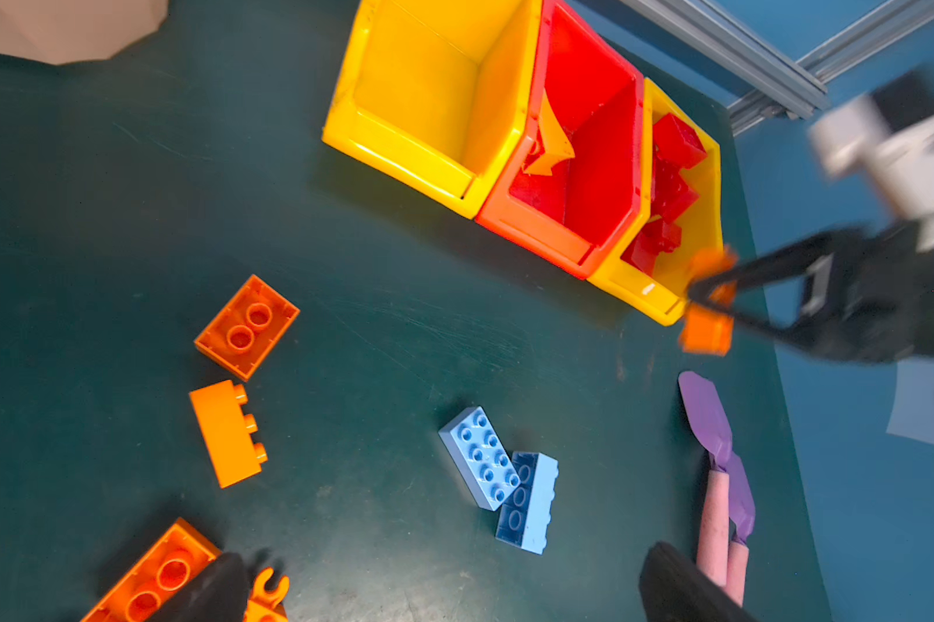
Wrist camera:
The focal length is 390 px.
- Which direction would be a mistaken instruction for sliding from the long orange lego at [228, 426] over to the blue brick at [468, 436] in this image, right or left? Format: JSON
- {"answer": "left"}
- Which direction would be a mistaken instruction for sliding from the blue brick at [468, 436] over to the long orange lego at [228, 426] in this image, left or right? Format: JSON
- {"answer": "right"}
